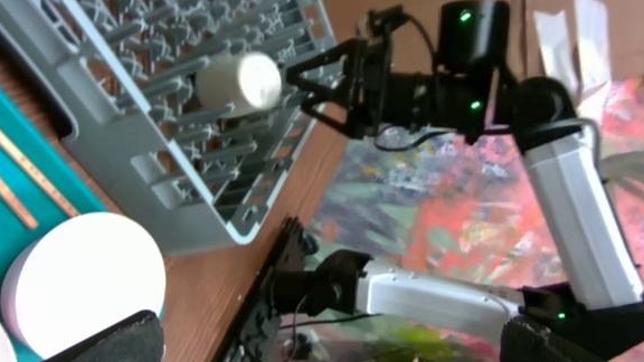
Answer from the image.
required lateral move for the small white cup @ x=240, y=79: left
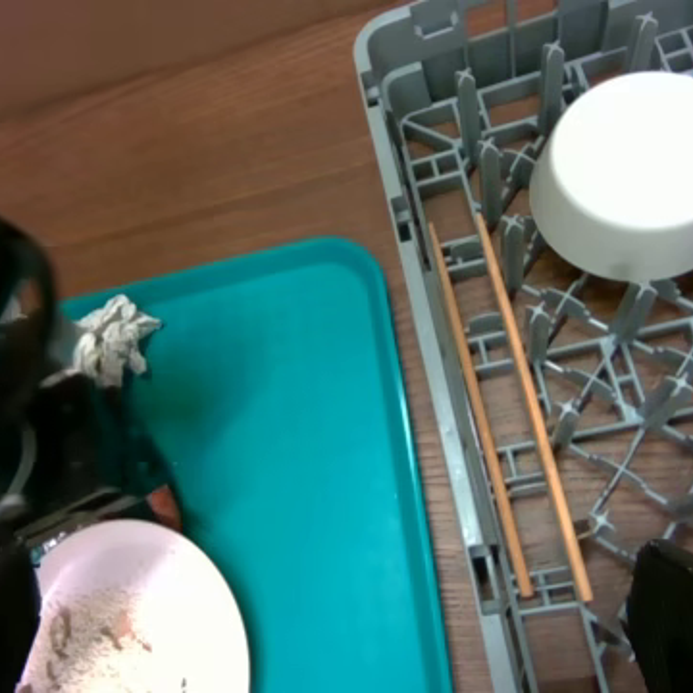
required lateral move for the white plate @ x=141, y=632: left
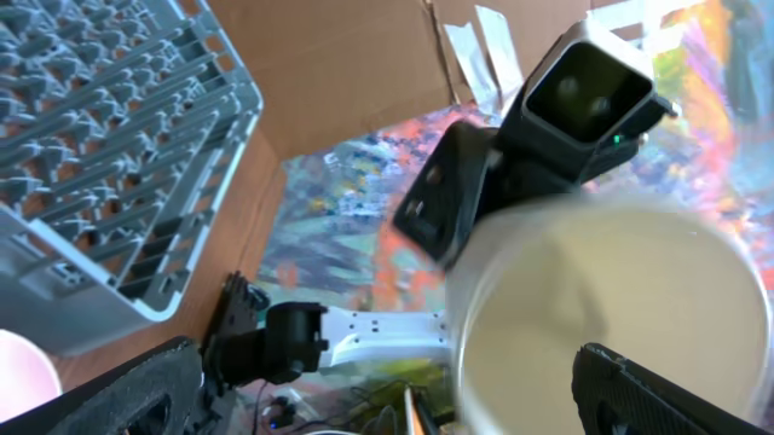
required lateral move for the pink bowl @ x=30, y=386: left
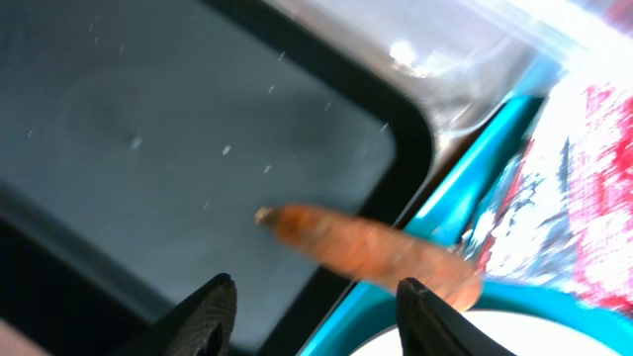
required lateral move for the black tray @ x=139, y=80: left
